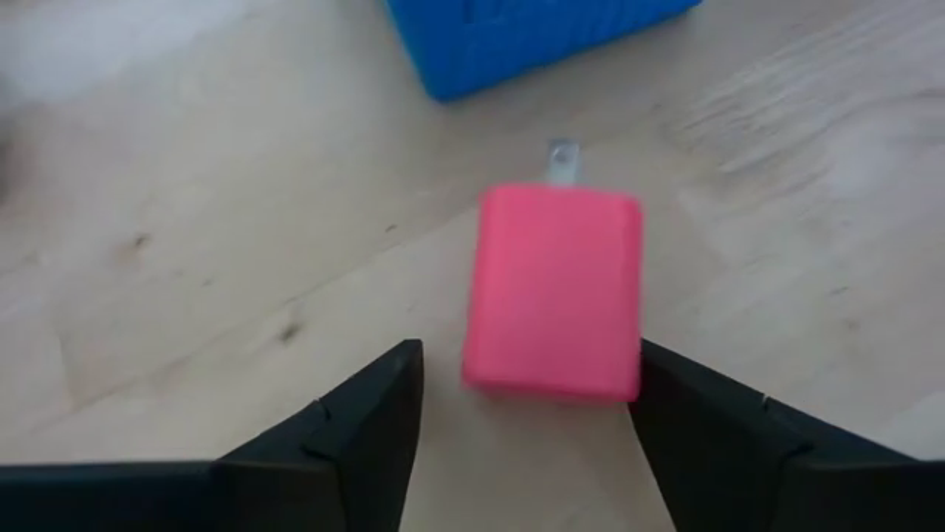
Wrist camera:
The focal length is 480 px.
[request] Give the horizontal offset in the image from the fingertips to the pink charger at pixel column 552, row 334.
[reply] 3 millimeters to the right
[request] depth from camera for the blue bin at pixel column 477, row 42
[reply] 116 millimeters
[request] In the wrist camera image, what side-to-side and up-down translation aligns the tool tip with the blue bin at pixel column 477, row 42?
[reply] 10 millimeters to the left, then 68 millimeters up
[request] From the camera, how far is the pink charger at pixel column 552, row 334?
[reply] 85 millimeters
